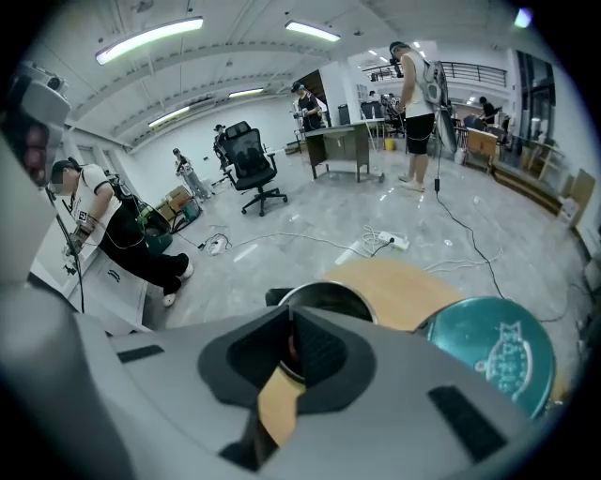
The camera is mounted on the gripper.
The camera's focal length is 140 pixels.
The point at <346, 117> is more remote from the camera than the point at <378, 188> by one hundred sixty-two centimetres.
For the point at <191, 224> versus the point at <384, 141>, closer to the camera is the point at <191, 224>.
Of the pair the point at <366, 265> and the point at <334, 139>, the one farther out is the point at <334, 139>.
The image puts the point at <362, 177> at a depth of one hundred ninety centimetres.
